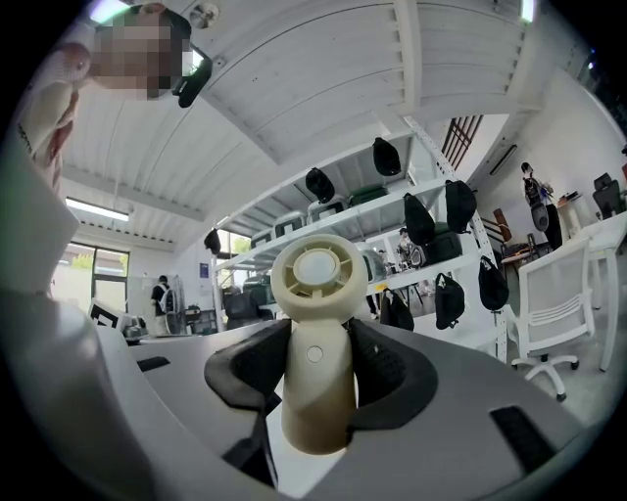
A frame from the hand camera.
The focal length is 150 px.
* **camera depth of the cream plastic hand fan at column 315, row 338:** 8 cm.
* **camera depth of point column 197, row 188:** 192 cm.
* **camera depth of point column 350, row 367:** 8 cm.
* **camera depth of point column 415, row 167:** 104 cm.
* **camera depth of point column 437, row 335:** 66 cm.
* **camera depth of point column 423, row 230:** 58 cm.
